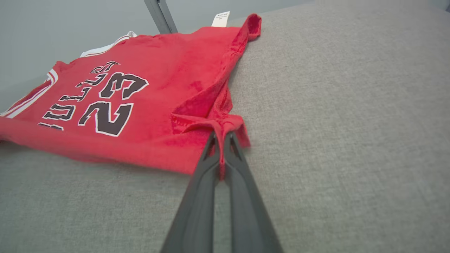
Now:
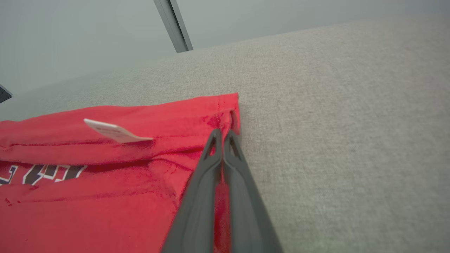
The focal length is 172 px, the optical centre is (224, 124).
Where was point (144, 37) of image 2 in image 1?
[129, 24]
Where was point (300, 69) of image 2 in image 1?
[277, 38]
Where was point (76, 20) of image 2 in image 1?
[58, 11]
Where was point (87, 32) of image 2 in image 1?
[70, 23]
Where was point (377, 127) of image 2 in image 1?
[332, 71]
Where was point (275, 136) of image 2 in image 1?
[262, 84]
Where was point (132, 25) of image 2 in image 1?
[116, 13]
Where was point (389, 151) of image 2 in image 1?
[339, 84]
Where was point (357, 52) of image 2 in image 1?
[321, 23]
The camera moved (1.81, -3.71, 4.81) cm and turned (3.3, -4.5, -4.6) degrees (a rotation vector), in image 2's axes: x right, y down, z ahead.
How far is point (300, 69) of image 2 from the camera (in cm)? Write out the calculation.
Match in image 1: (277, 38)
Lens distortion: small
Without the rotation = (277, 38) rotated by (-3.3, 4.5, 4.6) degrees = (297, 53)
Disparity in y = 53 - 69 = -16 px
Pixels from centre = 53 - 124 = -71 px
Depth = (focal length · move down - pixels from centre · move ahead) / disparity = (172 · (-3.71) - (-71) · 4.81) / (-16) = (-638.12 - (-341.51)) / (-16) = -296.61 / (-16) = 18.5 cm
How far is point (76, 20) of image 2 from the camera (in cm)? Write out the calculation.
Match in image 1: (58, 11)
Lens distortion: too large to triangulate
Depth by eye ≈ 54.4 cm
